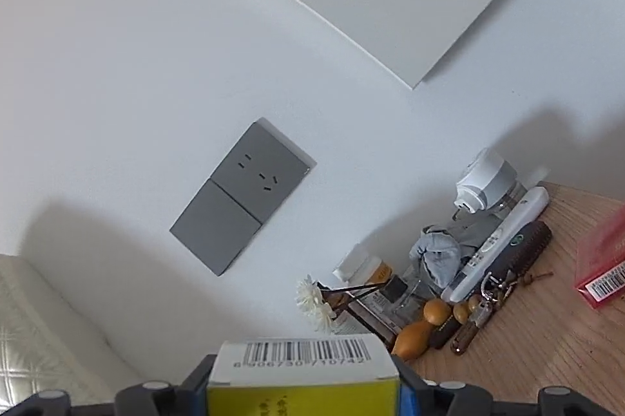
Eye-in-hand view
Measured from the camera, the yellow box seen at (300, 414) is 11.0 cm away.
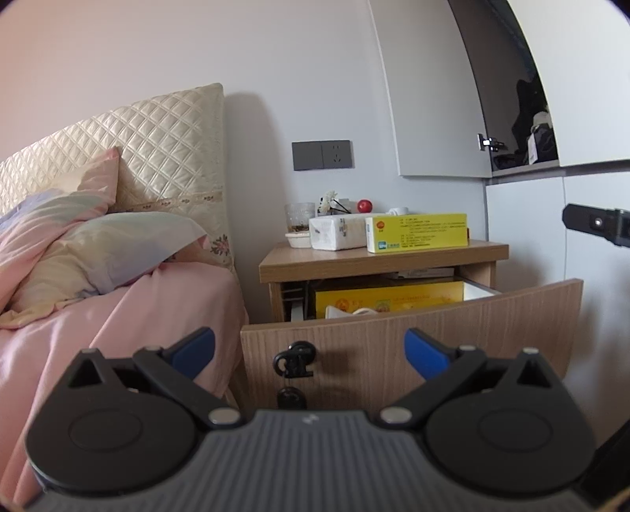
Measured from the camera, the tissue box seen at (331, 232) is 48.9 cm away.
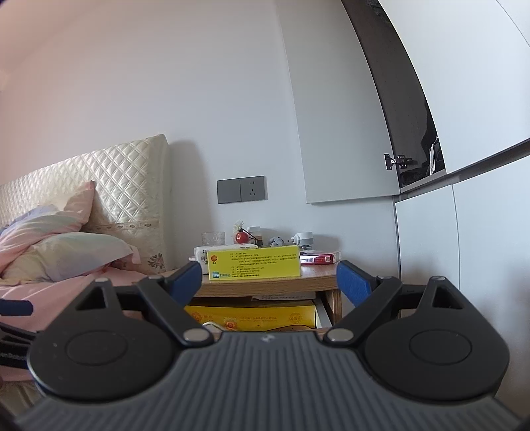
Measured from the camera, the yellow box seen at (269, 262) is 41.4 cm away.
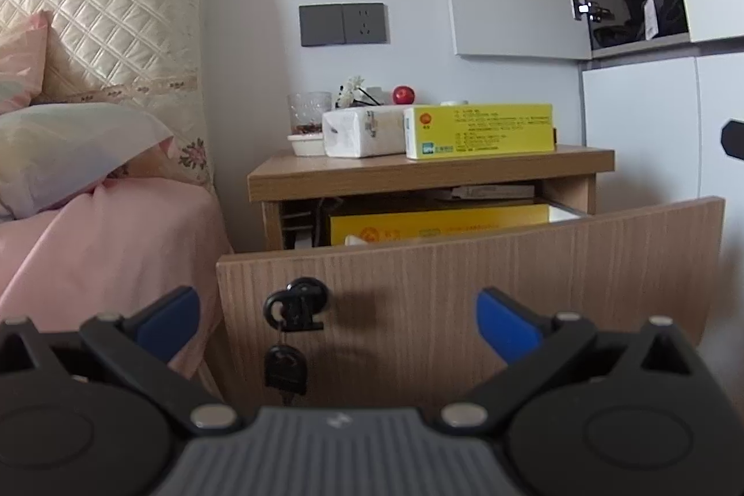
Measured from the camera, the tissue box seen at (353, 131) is 48.7 cm away.
